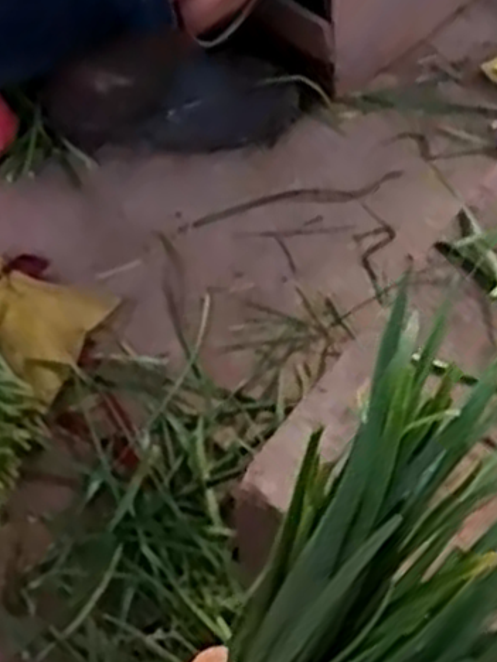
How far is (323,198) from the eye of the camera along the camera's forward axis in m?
0.999

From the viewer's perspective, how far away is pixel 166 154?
1046 millimetres

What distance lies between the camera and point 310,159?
1025mm

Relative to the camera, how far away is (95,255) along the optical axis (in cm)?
96.4

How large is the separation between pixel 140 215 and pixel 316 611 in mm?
718

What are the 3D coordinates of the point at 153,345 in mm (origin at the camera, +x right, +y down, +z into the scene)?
(-82, 13, 883)

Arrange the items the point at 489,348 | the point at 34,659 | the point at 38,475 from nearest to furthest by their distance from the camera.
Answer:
the point at 489,348 < the point at 34,659 < the point at 38,475

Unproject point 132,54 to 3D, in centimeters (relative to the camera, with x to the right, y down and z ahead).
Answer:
(-9.1, -21.8, 81.0)

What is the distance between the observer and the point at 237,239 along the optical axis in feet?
3.137

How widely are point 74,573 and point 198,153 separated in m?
0.474

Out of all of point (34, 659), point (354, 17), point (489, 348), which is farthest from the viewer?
point (354, 17)

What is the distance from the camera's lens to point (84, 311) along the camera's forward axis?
35.73 inches

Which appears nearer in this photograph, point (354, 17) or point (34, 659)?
point (34, 659)

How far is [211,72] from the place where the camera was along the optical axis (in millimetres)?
1005

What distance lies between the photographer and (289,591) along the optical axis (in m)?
0.316

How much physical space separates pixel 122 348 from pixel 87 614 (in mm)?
249

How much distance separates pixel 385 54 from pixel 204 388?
480mm

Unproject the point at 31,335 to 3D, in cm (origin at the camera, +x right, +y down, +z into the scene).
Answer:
(-18.8, 0.5, 88.9)

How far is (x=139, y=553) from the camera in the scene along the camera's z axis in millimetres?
738

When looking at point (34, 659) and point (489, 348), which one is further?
point (34, 659)

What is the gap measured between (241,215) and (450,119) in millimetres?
264

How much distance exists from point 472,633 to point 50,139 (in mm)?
819

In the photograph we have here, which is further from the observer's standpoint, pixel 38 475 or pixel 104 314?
pixel 104 314
